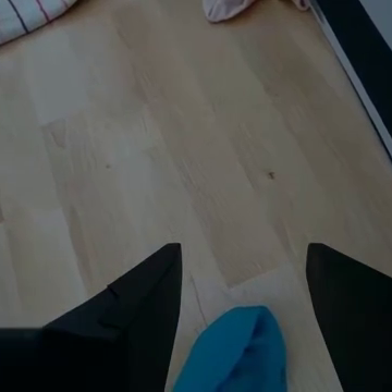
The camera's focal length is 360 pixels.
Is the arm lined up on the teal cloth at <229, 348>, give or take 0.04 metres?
No

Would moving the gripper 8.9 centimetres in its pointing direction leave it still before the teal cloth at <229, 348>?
No

